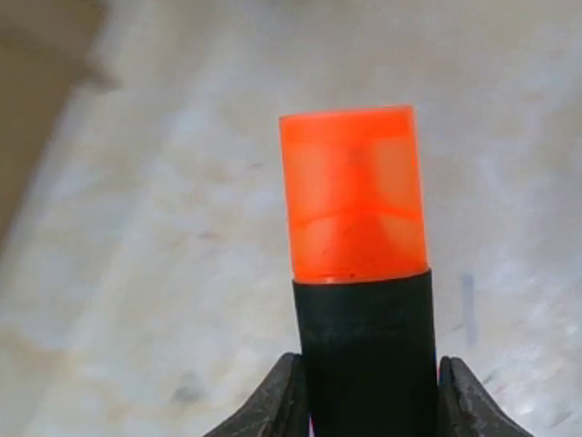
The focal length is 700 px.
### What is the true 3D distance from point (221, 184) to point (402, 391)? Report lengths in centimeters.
12.6 centimeters.

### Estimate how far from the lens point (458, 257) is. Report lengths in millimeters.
227 millimeters.

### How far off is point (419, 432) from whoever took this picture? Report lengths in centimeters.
13.0 centimeters.

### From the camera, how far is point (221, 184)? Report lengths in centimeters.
24.0 centimeters.

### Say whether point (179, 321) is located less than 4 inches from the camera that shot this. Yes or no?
No.

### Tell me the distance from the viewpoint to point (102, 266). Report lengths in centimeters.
25.0 centimeters.

